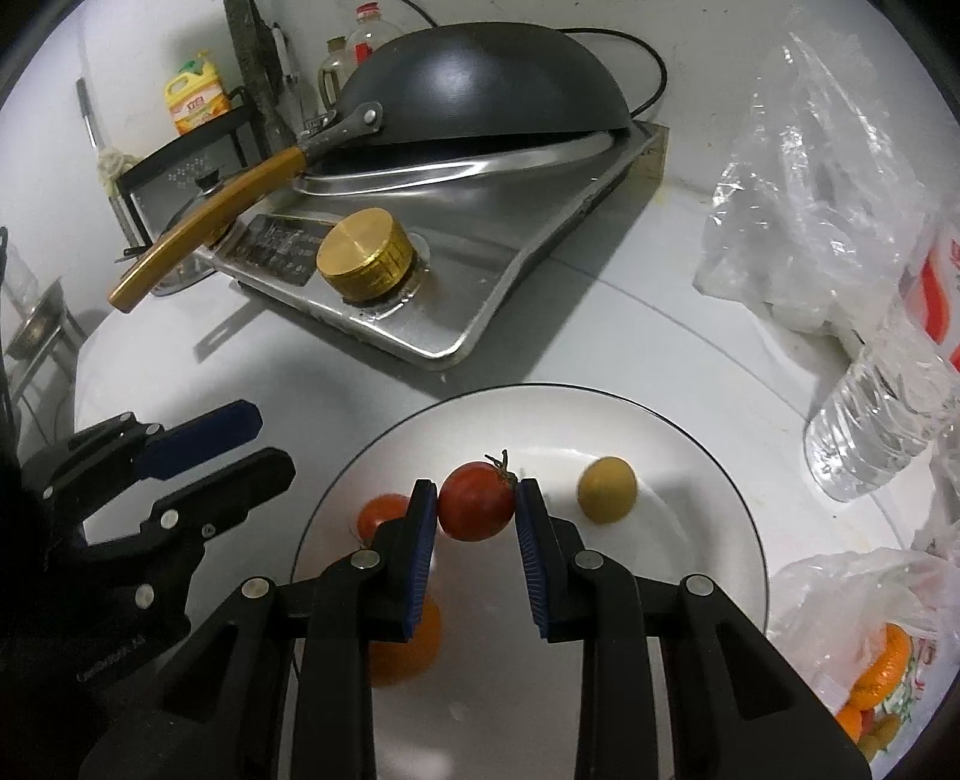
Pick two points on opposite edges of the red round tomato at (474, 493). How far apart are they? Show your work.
Real size ≈ 2.6 cm
Endpoints: (464, 464), (491, 537)
Apparent size = √((491 - 464)² + (537 - 464)²) = 78 px
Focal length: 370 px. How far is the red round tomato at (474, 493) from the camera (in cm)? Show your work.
Depth = focal length · real size / apparent size = 370 · 2.6 / 78 = 12.3 cm
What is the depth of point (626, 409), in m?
0.145
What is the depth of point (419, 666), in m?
0.092
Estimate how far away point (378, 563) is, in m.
0.077
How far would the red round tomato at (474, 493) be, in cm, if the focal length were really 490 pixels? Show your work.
Depth = focal length · real size / apparent size = 490 · 2.6 / 78 = 16.3 cm
